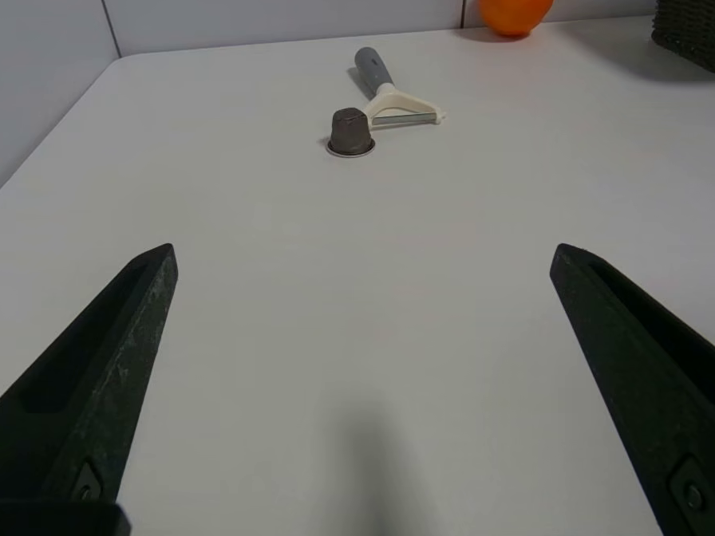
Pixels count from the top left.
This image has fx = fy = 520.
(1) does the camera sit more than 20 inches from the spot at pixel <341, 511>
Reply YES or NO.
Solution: NO
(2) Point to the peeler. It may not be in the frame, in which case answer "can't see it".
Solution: <390, 100>
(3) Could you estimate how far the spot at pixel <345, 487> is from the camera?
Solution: About 8.4 inches from the camera.
